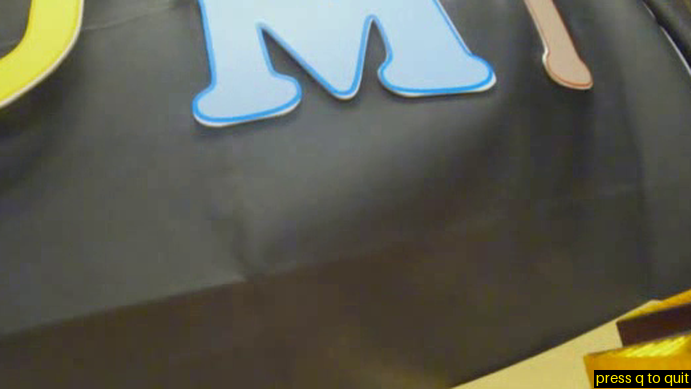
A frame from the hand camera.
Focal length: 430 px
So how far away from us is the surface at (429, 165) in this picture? Approximately 490 mm
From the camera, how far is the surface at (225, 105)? Approximately 465 mm
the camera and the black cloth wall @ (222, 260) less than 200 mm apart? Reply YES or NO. NO
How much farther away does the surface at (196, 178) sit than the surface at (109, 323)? Approximately 76 mm
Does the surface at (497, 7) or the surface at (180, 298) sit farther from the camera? The surface at (497, 7)
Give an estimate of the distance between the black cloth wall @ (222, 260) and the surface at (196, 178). Approximately 106 mm
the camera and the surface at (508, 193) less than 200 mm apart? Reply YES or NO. NO
